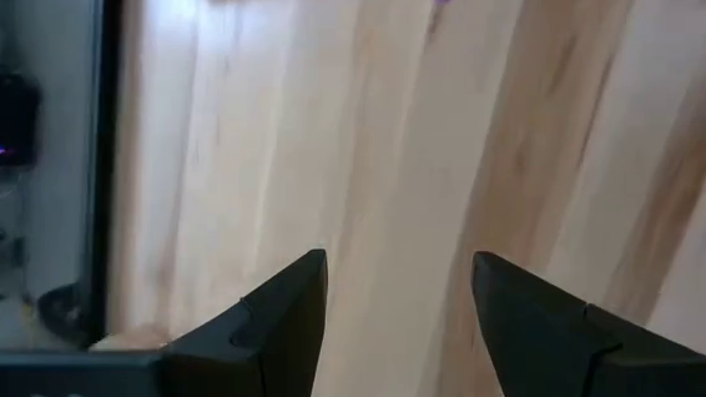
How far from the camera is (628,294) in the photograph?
0.17 meters

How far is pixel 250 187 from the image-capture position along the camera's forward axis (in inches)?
11.08

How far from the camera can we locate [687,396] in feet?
0.14

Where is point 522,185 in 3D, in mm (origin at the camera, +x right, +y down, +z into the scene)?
(79, -6, 185)

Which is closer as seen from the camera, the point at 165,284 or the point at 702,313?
the point at 702,313

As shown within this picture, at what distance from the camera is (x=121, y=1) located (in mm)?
341

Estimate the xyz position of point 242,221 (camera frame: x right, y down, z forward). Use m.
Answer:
(-0.077, 0.016, 0.288)

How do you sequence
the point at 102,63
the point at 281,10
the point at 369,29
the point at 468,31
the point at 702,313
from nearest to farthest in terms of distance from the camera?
the point at 702,313 < the point at 468,31 < the point at 369,29 < the point at 281,10 < the point at 102,63

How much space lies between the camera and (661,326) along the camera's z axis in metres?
0.16

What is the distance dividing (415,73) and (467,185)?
64 millimetres

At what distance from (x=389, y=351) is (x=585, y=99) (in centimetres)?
16.5

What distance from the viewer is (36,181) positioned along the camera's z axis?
7.815 feet

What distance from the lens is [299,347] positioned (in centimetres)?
7.9

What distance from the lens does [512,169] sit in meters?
0.19

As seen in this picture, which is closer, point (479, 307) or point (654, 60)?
point (479, 307)

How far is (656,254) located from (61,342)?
48.7cm

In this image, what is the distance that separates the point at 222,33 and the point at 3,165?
2.73 metres

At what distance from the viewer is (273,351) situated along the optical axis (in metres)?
0.06

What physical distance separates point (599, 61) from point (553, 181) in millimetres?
53

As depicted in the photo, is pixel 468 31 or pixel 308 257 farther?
pixel 468 31

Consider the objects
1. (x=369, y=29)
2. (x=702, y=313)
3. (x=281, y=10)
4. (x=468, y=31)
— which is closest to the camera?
(x=702, y=313)

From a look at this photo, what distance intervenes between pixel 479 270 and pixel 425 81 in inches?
5.21

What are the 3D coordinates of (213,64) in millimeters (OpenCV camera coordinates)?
(-98, -94, 289)
